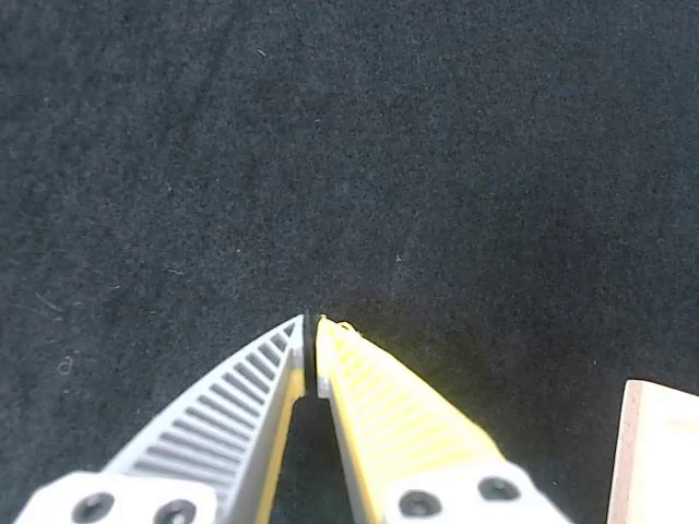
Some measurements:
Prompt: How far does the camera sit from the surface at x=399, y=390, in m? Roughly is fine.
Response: It's about 0.10 m away.

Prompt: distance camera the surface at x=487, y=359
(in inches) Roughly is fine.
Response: The surface at x=487, y=359 sits about 6 in away.

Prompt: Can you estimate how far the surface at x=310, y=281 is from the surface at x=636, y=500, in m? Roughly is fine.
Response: Just about 0.12 m.

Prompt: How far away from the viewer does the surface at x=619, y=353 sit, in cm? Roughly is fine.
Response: 17 cm.

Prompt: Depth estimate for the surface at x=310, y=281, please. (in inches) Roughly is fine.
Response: Close to 6 in.

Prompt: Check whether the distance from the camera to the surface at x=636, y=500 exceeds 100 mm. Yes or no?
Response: yes

